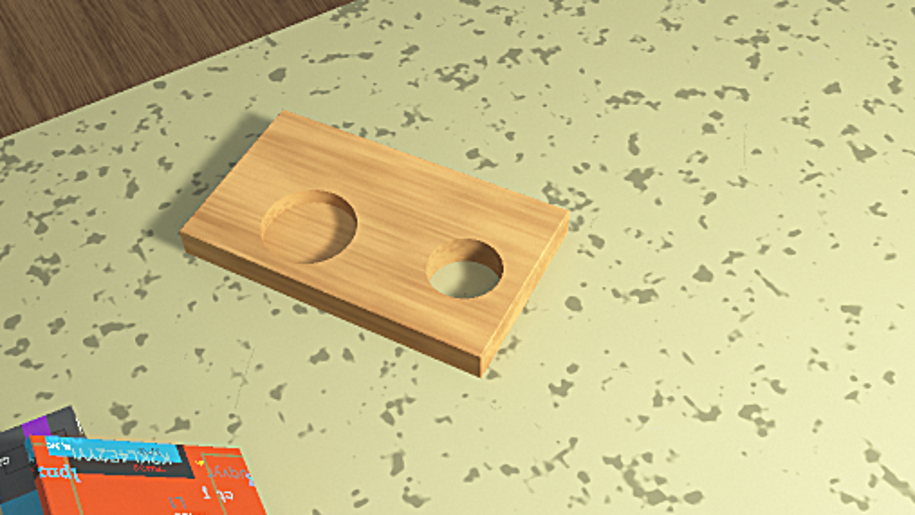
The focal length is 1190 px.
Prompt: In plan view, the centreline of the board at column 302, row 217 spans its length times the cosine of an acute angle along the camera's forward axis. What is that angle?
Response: 62 deg

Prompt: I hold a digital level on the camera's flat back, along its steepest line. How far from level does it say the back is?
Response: 39 deg

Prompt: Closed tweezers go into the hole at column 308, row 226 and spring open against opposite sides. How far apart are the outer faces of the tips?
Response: 4 cm

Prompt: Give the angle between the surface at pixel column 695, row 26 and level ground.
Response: 0 deg

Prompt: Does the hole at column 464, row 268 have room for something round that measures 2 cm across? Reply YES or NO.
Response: YES

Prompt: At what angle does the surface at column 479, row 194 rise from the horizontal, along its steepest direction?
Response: 0 deg

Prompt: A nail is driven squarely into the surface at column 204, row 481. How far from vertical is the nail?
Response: 41 deg

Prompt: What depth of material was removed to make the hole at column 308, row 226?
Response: 1 cm

